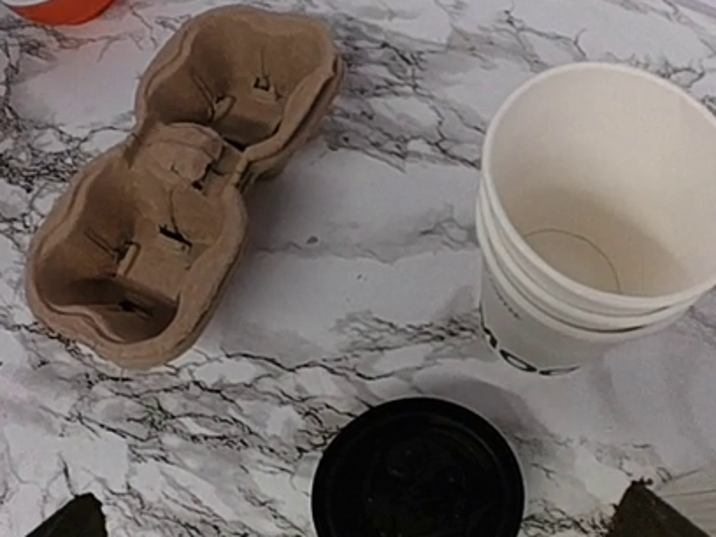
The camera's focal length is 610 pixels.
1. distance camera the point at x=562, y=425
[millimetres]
Maybe 279 millimetres.
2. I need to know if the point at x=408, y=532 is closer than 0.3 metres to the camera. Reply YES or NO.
YES
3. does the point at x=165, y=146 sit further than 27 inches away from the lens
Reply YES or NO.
NO
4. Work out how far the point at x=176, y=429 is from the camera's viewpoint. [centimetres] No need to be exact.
Estimated at 29 centimetres.
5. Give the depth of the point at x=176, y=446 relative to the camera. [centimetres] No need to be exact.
Depth: 29 centimetres.
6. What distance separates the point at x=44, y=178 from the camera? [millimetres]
The depth is 361 millimetres.
